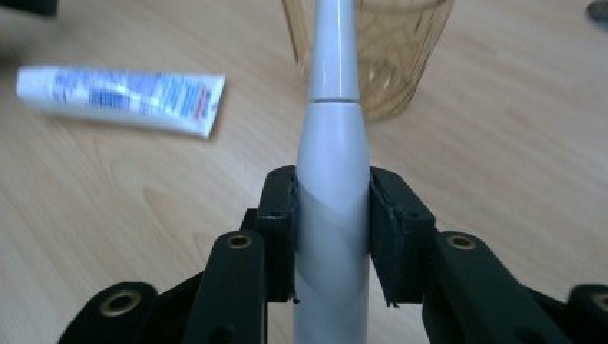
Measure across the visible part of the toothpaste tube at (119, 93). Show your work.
Physical size ~ 4.2 cm
Edges: (118, 122), (121, 70)
Size in pixels = sqrt((121 - 118)**2 + (122 - 70)**2) = 52 px
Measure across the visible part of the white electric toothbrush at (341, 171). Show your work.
Physical size ~ 2.2 cm
Edges: (297, 171), (369, 172)
Size in pixels = sqrt((369 - 297)**2 + (172 - 171)**2) = 72 px
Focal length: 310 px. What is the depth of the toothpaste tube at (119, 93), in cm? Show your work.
Distance = focal length * physical size / size in pixels = 310 * 4.2 / 52 = 25.0 cm
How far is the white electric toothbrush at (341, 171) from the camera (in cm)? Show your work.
Distance = focal length * physical size / size in pixels = 310 * 2.2 / 72 = 9.5 cm
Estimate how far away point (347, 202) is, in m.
0.09
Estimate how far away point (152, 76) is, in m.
0.25
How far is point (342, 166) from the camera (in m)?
0.09
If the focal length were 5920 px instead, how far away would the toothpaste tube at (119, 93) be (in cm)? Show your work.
Distance = focal length * physical size / size in pixels = 5920 * 4.2 / 52 = 478.2 cm
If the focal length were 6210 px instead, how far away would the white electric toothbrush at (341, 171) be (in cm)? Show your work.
Distance = focal length * physical size / size in pixels = 6210 * 2.2 / 72 = 189.8 cm
